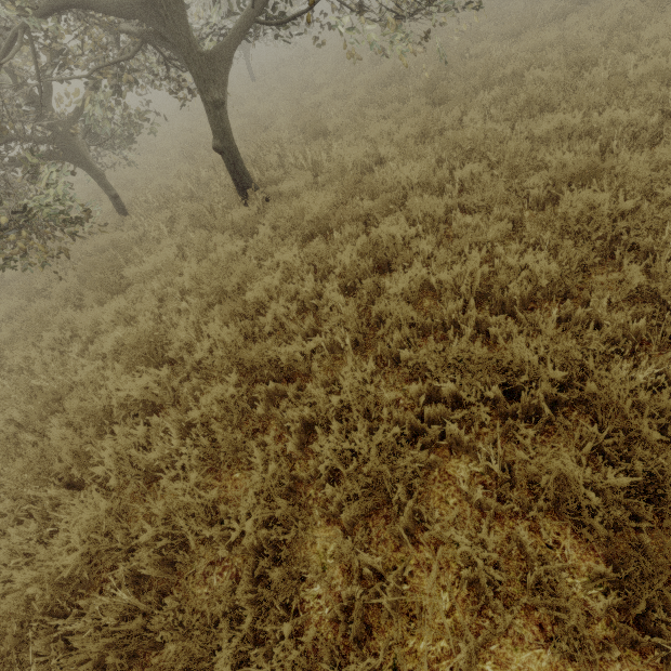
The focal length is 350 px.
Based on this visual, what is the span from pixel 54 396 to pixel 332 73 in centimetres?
1581

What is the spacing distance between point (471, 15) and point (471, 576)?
19078mm

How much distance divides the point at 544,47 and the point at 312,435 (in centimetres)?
1093

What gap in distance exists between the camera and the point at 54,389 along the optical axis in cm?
463

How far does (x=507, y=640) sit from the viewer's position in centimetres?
213

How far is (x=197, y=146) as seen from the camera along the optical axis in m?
13.0

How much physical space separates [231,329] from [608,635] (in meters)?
3.98

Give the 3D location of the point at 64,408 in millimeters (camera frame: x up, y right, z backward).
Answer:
(-1000, -3715, -4753)

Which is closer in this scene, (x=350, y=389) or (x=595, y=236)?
(x=350, y=389)

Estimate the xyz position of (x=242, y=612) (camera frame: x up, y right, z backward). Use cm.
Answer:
(-212, -71, -266)

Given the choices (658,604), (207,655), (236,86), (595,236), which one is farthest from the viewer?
(236,86)

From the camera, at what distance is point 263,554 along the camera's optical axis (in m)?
2.85

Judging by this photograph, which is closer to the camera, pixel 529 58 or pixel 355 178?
pixel 355 178

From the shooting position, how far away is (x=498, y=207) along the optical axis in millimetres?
4857

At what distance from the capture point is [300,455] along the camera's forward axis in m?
3.23

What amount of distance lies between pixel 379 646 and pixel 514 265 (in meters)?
3.60

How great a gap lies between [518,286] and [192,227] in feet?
22.0

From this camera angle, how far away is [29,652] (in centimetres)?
260

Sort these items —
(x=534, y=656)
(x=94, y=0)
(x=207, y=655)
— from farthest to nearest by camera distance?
(x=94, y=0), (x=207, y=655), (x=534, y=656)

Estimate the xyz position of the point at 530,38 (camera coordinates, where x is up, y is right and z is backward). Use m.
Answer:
(7.64, 5.03, -8.90)

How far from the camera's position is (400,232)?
4596 mm

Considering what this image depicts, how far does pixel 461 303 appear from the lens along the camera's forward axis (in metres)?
3.74

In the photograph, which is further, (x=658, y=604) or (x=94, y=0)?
(x=94, y=0)
